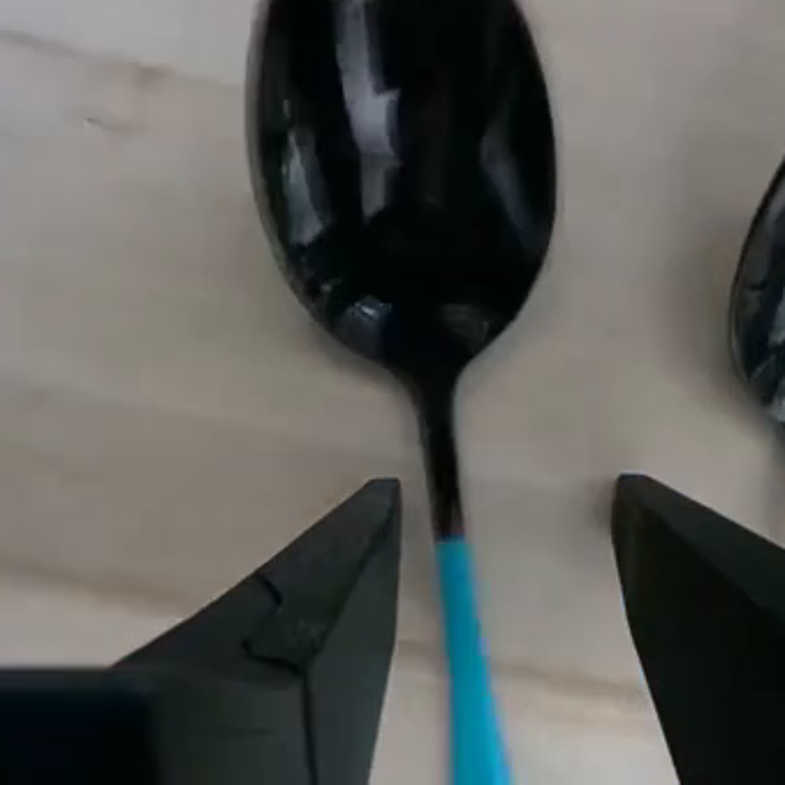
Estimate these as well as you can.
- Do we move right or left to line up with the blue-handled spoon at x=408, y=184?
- Left, that's it.
